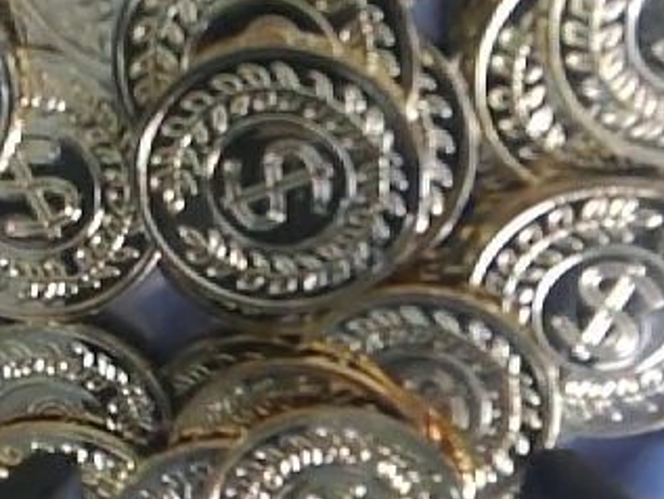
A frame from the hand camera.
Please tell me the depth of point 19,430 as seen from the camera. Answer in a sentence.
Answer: The range from the camera to point 19,430 is 12.8 cm.
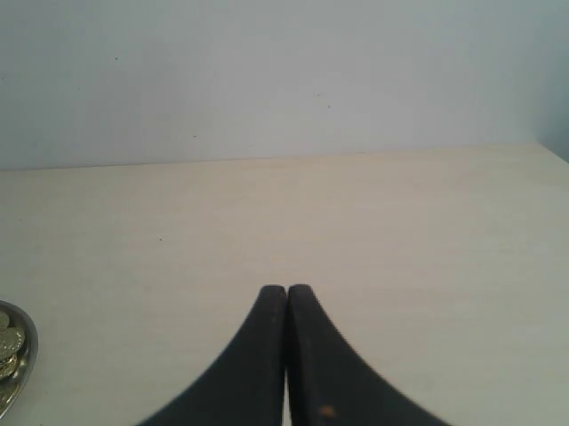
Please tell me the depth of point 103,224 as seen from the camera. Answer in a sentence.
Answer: The range from the camera to point 103,224 is 49.3 cm.
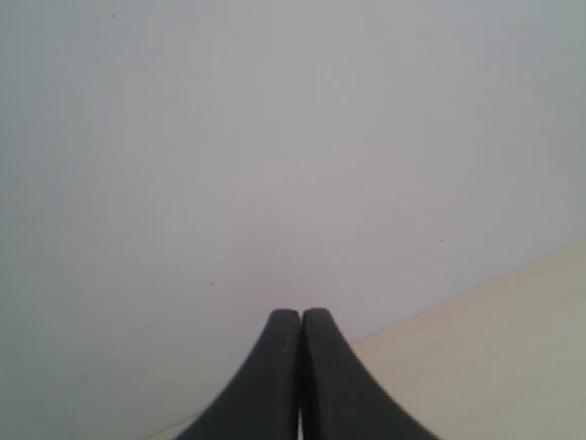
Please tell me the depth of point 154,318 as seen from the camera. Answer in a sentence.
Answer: The range from the camera to point 154,318 is 65.6 cm.
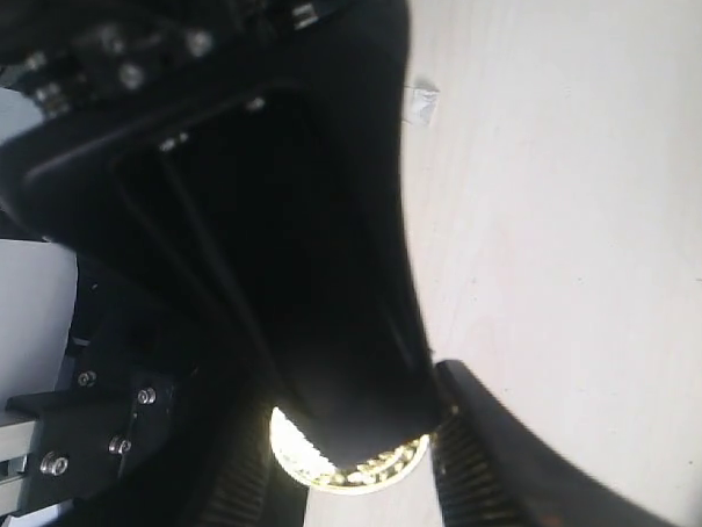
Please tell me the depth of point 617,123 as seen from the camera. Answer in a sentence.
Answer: The range from the camera to point 617,123 is 25.8 cm.
